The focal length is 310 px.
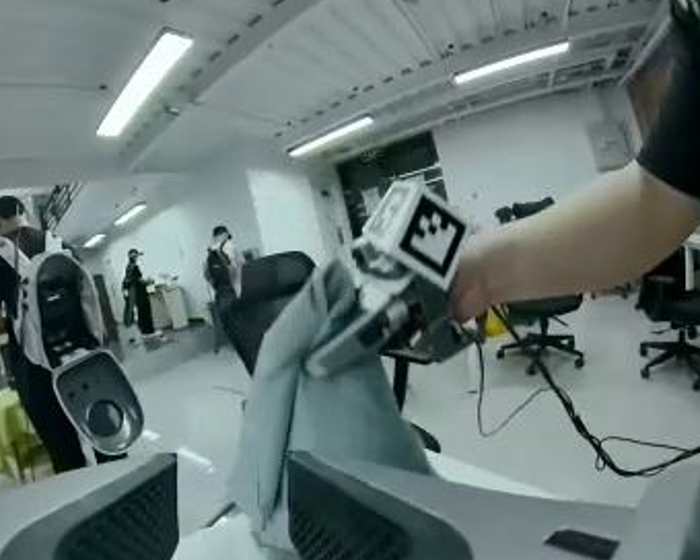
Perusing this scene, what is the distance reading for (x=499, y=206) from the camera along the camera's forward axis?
4944 mm

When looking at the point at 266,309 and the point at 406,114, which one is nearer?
the point at 266,309

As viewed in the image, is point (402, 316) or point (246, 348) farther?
point (246, 348)

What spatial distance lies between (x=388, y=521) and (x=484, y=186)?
18.249ft

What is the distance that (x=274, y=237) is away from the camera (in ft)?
13.67

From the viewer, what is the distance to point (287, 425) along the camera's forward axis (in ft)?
0.84

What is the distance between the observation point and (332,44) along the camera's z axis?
2.50 metres

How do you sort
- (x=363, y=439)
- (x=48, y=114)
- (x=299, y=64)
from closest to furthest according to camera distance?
(x=363, y=439) → (x=48, y=114) → (x=299, y=64)

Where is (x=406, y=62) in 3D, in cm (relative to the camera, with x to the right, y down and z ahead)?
(75.0, -233.6, 319.5)

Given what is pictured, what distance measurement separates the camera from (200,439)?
5.964 feet

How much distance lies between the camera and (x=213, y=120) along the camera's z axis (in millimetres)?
3054

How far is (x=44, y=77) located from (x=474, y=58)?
397.9 cm

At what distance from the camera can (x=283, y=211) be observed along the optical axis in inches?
172.26

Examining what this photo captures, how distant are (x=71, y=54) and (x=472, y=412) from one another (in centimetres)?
358.1

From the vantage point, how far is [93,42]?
1318 millimetres

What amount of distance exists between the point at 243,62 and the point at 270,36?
0.33 meters

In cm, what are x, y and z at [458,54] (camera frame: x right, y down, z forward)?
(131.7, -239.8, 314.4)

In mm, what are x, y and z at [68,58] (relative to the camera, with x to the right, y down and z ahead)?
(-1755, -1642, 1307)

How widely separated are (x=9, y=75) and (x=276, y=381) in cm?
275.0

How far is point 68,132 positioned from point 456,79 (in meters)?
3.92

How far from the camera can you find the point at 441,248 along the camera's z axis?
272mm

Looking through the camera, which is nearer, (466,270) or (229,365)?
(466,270)

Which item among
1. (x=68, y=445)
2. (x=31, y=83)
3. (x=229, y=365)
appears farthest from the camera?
(x=229, y=365)
